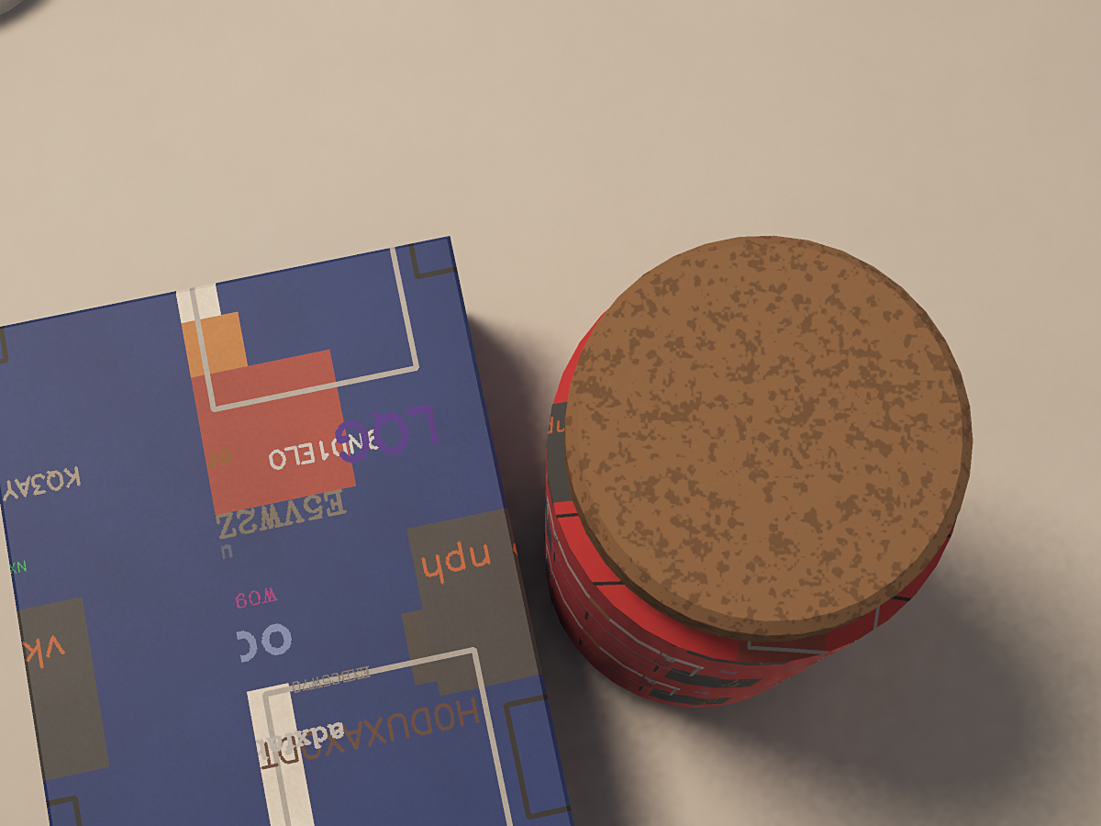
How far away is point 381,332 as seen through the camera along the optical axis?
392 millimetres

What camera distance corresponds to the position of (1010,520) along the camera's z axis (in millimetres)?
445

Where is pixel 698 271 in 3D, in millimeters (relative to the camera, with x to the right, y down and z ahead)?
(24, -23, 300)

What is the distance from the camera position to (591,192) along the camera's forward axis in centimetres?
46.1

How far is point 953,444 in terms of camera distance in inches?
11.57

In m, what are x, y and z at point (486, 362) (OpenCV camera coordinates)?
(-0.015, -0.012, 0.452)

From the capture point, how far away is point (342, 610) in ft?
1.25

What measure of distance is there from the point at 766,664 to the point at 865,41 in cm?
21.3

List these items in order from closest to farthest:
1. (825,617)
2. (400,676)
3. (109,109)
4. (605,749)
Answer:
1. (825,617)
2. (400,676)
3. (605,749)
4. (109,109)

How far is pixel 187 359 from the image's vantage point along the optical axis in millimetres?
390

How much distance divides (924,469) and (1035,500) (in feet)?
0.54

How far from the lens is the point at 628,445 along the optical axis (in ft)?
0.96

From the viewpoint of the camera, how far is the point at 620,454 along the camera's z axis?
29.3 centimetres

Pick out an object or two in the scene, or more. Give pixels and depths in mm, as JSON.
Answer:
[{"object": "jar", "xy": [749, 468], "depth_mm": 293}]

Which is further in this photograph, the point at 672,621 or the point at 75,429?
the point at 75,429

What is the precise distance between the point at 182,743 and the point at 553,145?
0.18 metres

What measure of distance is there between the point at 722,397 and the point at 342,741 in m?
0.12

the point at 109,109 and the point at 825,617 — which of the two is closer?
the point at 825,617
